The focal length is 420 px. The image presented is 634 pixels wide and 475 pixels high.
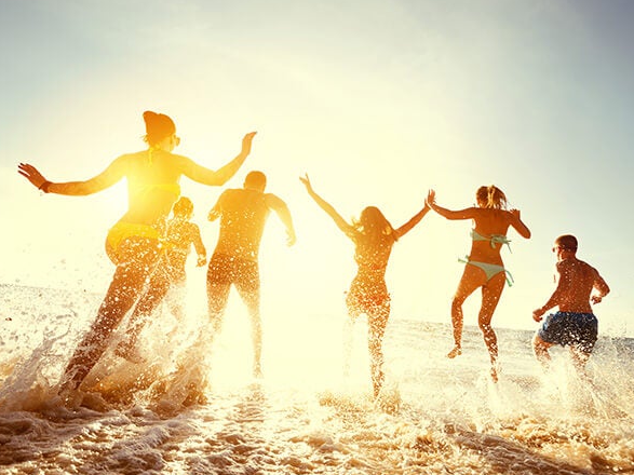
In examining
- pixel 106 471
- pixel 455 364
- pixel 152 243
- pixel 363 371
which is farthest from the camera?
pixel 455 364

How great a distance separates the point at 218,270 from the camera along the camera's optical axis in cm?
530

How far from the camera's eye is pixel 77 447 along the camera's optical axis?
249 centimetres

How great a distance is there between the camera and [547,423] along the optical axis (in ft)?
14.4

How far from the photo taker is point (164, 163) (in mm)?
3790

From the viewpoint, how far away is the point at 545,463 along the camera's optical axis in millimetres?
3135

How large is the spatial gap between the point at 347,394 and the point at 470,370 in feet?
21.2

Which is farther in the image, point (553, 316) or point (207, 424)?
point (553, 316)

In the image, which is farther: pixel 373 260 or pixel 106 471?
pixel 373 260

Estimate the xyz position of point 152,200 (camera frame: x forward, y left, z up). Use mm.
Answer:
(3709, 1442, 327)

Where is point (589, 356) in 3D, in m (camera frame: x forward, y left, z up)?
(5.67, -3.74, -1.64)

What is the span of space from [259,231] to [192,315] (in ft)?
5.24

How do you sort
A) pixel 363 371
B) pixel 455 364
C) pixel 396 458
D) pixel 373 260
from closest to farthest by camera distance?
1. pixel 396 458
2. pixel 373 260
3. pixel 363 371
4. pixel 455 364

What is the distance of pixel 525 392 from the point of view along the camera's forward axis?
7.49 meters

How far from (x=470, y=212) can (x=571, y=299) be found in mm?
1870

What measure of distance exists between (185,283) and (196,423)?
276 centimetres

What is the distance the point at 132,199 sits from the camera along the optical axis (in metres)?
3.73

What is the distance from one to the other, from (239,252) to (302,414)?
7.35ft

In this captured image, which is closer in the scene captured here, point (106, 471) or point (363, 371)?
point (106, 471)

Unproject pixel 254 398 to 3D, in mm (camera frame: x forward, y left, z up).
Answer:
(4391, 647, -1678)

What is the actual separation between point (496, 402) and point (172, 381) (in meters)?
4.06

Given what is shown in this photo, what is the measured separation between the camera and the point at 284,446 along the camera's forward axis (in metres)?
2.91

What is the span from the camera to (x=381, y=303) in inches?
194
